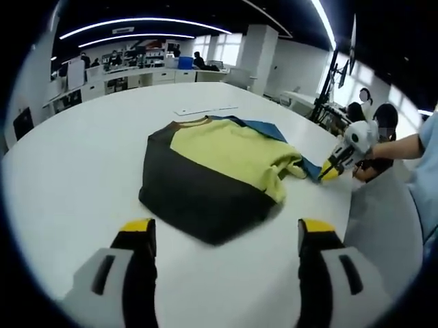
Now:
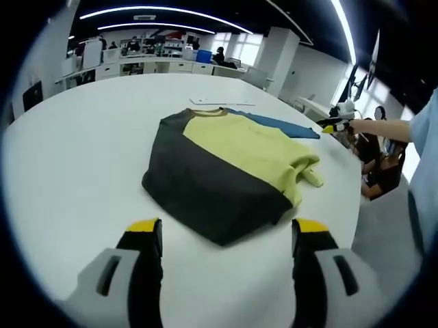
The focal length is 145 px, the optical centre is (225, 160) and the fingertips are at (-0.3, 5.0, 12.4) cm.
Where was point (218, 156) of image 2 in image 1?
[203, 164]
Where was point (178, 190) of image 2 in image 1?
[171, 201]
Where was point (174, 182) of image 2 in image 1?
[166, 193]
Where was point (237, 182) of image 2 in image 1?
[222, 186]
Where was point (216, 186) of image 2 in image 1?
[203, 193]
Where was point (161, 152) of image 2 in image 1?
[152, 168]
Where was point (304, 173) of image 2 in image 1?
[288, 168]
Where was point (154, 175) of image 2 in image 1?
[148, 190]
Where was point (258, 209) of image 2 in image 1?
[242, 209]
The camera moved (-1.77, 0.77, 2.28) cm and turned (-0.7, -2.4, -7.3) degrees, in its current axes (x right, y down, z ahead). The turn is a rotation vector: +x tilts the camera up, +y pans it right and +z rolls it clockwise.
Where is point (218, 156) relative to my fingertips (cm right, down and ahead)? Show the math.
Same point in image 1: (203, 164)
Lens distortion: small
Corrected for the turn = (203, 164) rotated by (0.7, 2.4, 7.3) degrees = (209, 160)
Disparity in x = 209 - 218 = -9 px, too small to triangulate
Depth by eye: about 26.3 cm
Right of the camera = (x - centre x) * depth / focal length = (218 - 225) * 26.3 / 145 = -1.3 cm
Down from the camera = (y - centre y) * depth / focal length = (156 - 160) * 26.3 / 145 = -0.7 cm
From the fingertips = (right, down, depth) - fingertips = (-1.3, -0.7, 26.3) - (-0.3, 5.0, 12.4) = (-1.0, -5.7, 13.9) cm
Between the fingers? no
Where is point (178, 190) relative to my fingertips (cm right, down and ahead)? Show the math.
Same point in image 1: (171, 201)
Lens distortion: small
Corrected for the turn = (171, 201) rotated by (0.7, 2.4, 7.3) degrees = (173, 192)
Disparity in x = 173 - 178 = -5 px, too small to triangulate
Depth by eye: about 17.8 cm
Right of the camera: about -6.0 cm
Down from the camera: about 3.9 cm
From the fingertips = (right, down, depth) - fingertips = (-6.0, 3.9, 17.8) - (-0.3, 5.0, 12.4) = (-5.7, -1.1, 5.4) cm
Between the fingers? no
